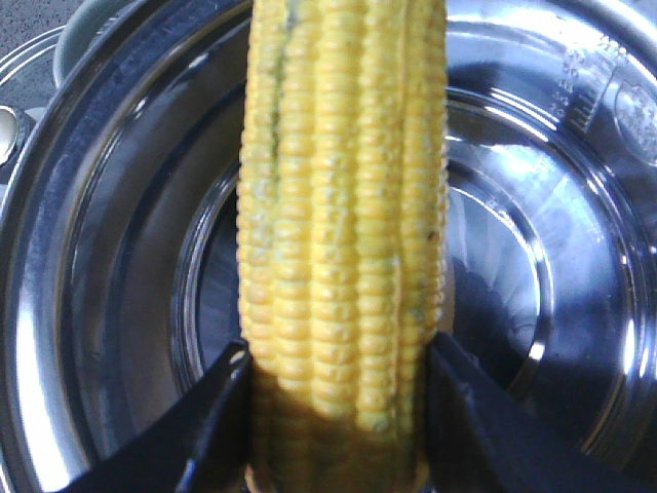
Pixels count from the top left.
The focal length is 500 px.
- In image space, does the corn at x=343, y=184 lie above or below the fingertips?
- above
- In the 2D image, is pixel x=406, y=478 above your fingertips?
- no
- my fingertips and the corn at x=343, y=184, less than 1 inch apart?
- no
